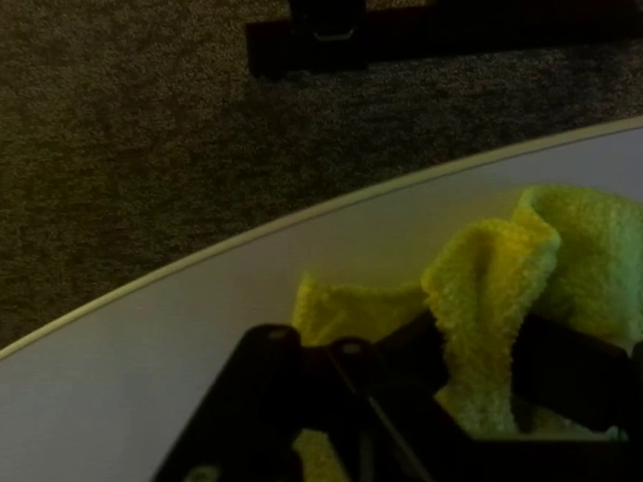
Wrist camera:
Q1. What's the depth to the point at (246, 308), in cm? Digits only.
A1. 16.5

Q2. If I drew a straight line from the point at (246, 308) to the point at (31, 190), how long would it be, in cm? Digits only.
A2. 100.6

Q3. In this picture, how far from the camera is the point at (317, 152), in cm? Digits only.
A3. 91.2

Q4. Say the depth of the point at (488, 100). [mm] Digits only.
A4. 837

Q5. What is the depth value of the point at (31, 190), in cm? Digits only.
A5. 102.8

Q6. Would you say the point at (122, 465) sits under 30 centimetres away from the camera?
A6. yes

